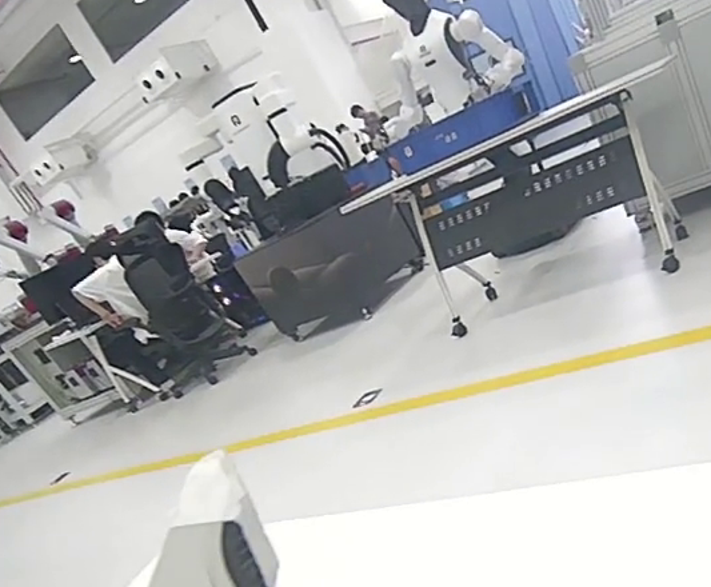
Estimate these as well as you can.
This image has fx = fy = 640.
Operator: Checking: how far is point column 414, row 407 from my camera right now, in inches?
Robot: 104.7
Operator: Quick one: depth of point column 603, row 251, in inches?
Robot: 125.1
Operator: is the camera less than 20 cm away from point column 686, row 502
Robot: no
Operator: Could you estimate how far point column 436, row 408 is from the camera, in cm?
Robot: 252.1
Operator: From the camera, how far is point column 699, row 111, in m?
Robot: 2.936
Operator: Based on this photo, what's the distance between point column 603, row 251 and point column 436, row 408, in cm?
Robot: 133.4
